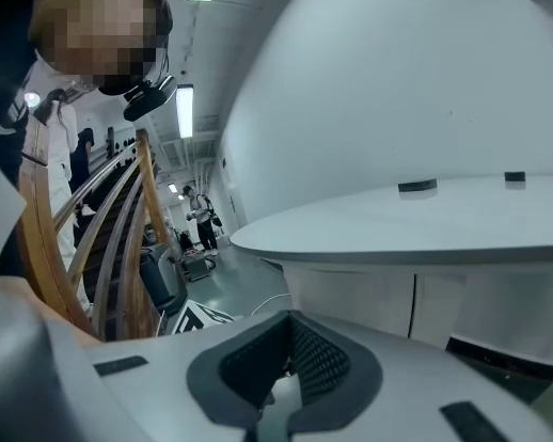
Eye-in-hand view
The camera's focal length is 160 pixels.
Estimate the distance between the camera and the spot at (363, 108). 0.57 m
Estimate the distance between the camera and the spot at (198, 270). 2.23 m
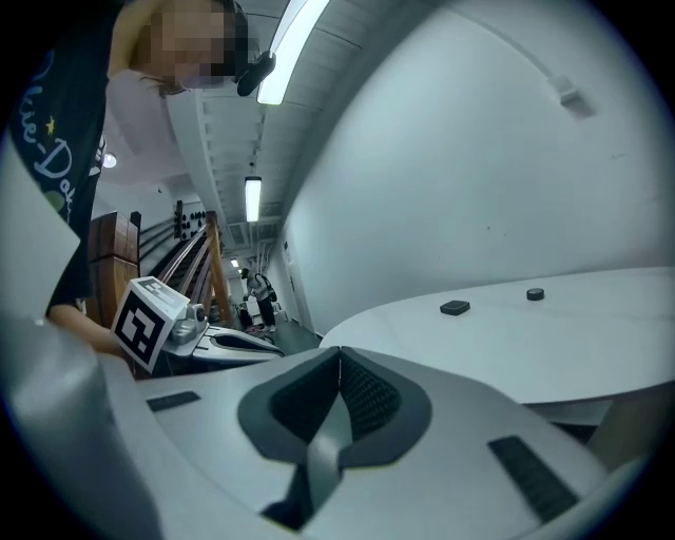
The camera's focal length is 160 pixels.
Estimate the distance between the camera and the spot at (435, 329). 0.34 m
Estimate the distance between the camera and the spot at (436, 317). 0.41 m
